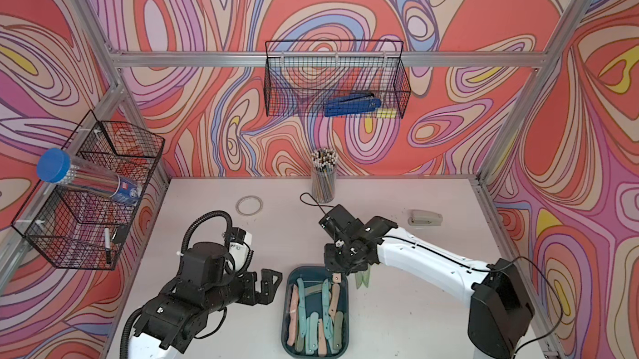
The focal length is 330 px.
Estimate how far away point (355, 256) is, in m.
0.631
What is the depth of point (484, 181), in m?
1.267
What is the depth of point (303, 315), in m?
0.881
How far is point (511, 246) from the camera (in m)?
1.098
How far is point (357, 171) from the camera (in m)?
1.258
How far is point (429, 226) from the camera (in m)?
1.080
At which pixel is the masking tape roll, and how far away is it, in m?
(262, 205), 1.147 m
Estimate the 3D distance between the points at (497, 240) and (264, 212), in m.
0.773
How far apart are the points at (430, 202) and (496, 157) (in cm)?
29.4
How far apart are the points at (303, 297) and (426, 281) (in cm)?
42.7
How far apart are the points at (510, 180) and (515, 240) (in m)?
0.199
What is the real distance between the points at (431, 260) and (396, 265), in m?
0.068
